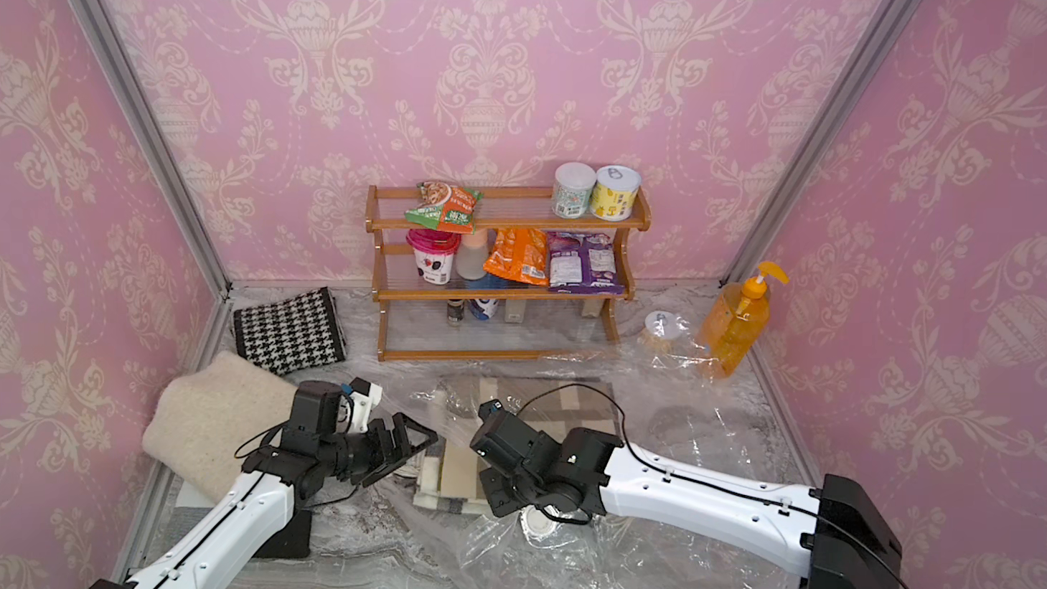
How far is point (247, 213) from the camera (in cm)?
111.8
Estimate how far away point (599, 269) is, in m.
1.01
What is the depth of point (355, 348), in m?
1.12
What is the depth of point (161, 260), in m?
1.02
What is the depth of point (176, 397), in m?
0.97
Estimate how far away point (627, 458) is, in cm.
54.4
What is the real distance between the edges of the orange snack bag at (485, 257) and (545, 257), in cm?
12.5
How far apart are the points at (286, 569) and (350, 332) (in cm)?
48.3
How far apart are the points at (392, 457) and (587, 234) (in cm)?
61.5
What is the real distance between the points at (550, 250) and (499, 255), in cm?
11.6
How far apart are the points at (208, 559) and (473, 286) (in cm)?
69.4
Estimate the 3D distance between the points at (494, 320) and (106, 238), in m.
0.72
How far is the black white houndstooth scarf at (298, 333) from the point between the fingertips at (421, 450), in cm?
41.8
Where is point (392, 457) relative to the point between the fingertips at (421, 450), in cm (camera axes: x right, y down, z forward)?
-3.4, -1.2, -9.4
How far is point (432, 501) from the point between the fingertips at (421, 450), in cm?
12.0
